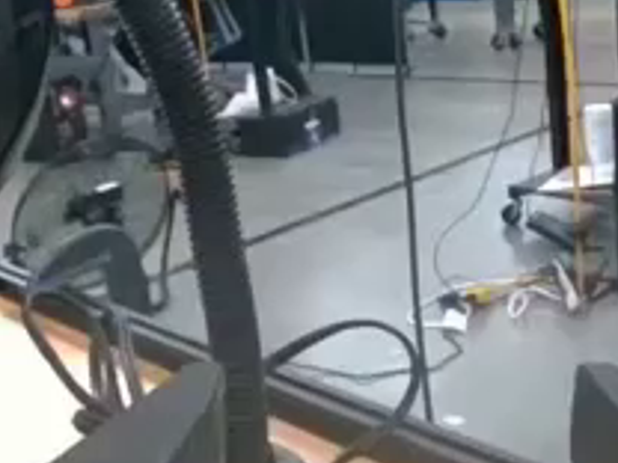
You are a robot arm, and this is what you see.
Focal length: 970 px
the point at (494, 342) distance to camera (feet):
8.3
depth at the point at (4, 96) (feet):
0.9
shallower of the point at (435, 411) and the point at (438, 336):
point at (435, 411)
more distant of the point at (616, 408) / the point at (31, 194):
point at (31, 194)
the point at (574, 232) camera depth (feet):
9.6
true distance the point at (616, 408) to the point at (4, 96) (feet):
0.8
straight-line distance the point at (435, 411) to the point at (494, 342) (feet):
1.2
